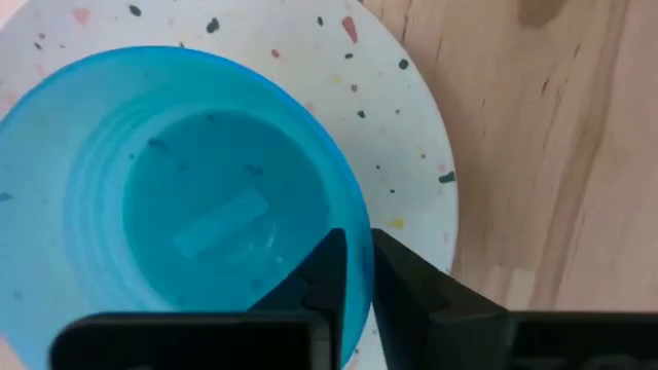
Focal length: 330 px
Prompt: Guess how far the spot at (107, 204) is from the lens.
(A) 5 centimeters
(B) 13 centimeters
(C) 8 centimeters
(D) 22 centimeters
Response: B

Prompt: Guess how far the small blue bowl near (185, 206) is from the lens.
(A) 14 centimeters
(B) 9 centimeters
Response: A

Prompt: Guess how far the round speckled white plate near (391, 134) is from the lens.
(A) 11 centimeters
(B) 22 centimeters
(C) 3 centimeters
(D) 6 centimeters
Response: A

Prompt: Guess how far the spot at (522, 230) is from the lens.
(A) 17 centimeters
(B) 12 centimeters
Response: B

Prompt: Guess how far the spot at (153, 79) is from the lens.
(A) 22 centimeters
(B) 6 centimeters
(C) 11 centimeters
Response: C

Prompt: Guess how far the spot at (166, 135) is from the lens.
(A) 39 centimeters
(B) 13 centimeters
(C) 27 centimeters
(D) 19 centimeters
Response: B

